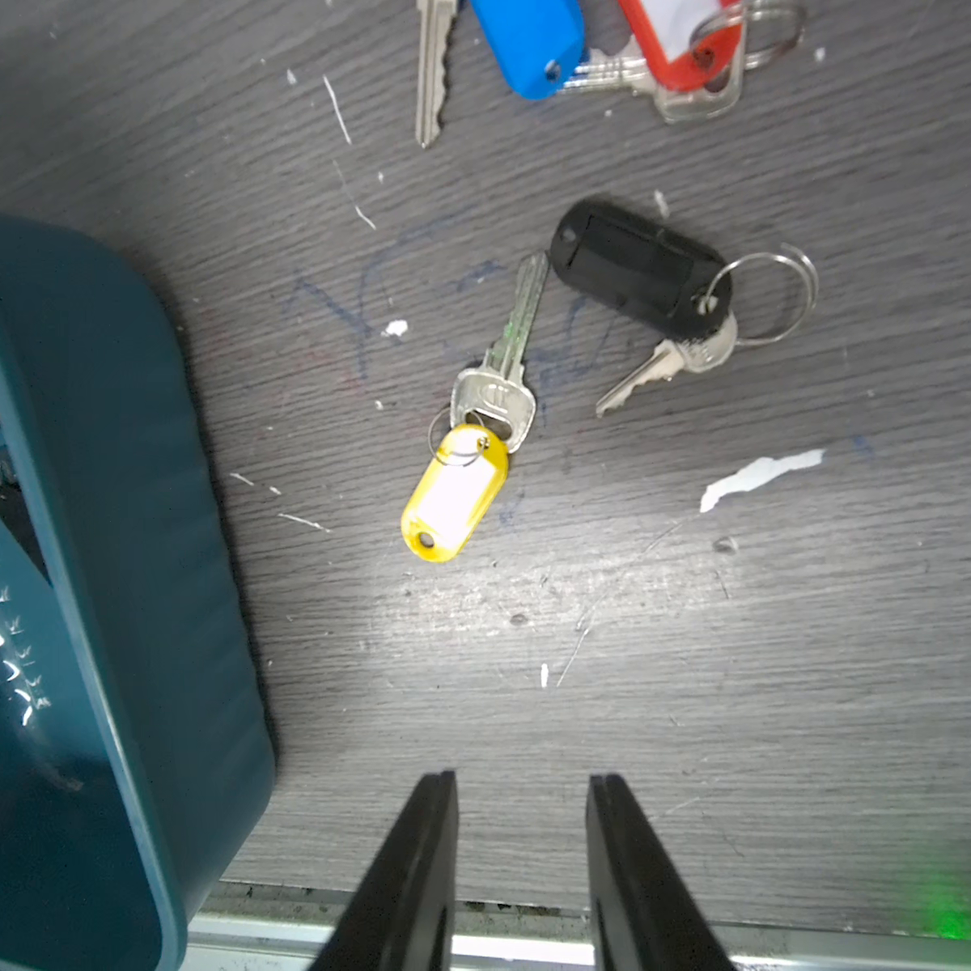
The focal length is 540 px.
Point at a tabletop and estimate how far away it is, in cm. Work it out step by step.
Location: (876, 672)
Edge pixels: (559, 98), (559, 905)
Size in pixels = 905 - 98 = 807 px
Physical size ≈ 25.6 cm
Depth = focal length × physical size / size in pixels = 540 × 25.6 / 807 = 17.1 cm
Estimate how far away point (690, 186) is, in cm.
13.5
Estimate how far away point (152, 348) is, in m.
0.17
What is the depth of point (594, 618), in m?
0.18
